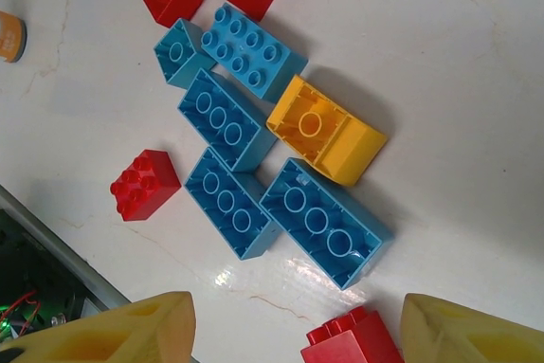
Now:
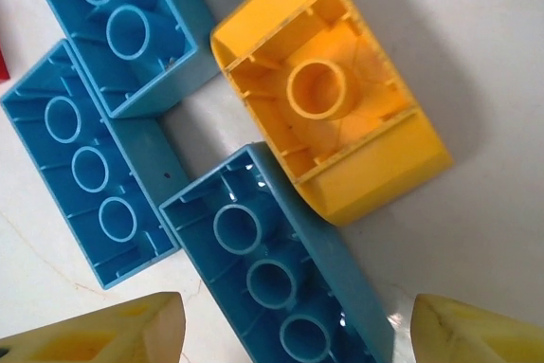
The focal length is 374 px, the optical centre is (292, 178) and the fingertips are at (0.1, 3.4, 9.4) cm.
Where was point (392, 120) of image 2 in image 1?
[341, 122]
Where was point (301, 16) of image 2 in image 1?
[296, 99]
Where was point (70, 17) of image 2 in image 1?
[209, 138]
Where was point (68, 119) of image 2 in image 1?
[213, 184]
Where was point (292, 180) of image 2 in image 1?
[310, 164]
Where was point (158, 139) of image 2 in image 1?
[254, 181]
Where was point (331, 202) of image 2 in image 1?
[331, 169]
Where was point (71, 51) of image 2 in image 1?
[211, 150]
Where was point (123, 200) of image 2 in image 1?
[243, 209]
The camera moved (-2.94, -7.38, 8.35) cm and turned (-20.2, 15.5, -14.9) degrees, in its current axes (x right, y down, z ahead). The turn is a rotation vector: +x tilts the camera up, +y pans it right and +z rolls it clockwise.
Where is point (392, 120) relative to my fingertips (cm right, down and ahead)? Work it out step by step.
Same point in image 1: (341, 122)
Lens distortion: small
With the camera's turn undone = (341, 122) rotated by (20.2, -15.5, 14.9) degrees = (272, -22)
Parallax in y = -22 - 120 = -142 px
Pixels from centre = -22 - 178 = -200 px
Depth = (focal length * move down - pixels from centre * move ahead) / parallax = (374 * (-7.38) - (-200) * 8.35) / (-142) = (-2760.12 - (-1670)) / (-142) = -1090.12 / (-142) = 7.7 cm
Right of the camera = (x - centre x) * depth / focal length = (392 - 292) * 7.7 / 374 = 2.1 cm
Down from the camera = (y - centre y) * depth / focal length = (120 - 178) * 7.7 / 374 = -1.2 cm
Offset = (right, down, depth) - fingertips = (2.1, -1.2, 7.7) - (0.1, 3.4, 9.4) = (2.0, -4.6, -1.7) cm
Between the fingers? no
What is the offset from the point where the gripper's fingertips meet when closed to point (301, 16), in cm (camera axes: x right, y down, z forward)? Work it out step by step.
Same point in image 1: (296, 99)
Lens distortion: small
With the camera's turn undone = (296, 99) rotated by (20.2, -15.5, 14.9) degrees = (229, -71)
Parallax in y = -71 - 16 = -87 px
Pixels from centre = -71 - 178 = -249 px
Depth = (focal length * move down - pixels from centre * move ahead) / parallax = (374 * (-7.38) - (-249) * 8.35) / (-87) = (-2760.12 - (-2079.15)) / (-87) = -680.97 / (-87) = 7.8 cm
Right of the camera = (x - centre x) * depth / focal length = (301 - 292) * 7.8 / 374 = 0.2 cm
Down from the camera = (y - centre y) * depth / focal length = (16 - 178) * 7.8 / 374 = -3.4 cm
Offset = (right, down, depth) - fingertips = (0.2, -3.4, 7.8) - (0.1, 3.4, 9.4) = (0.1, -6.8, -1.6) cm
Between the fingers? no
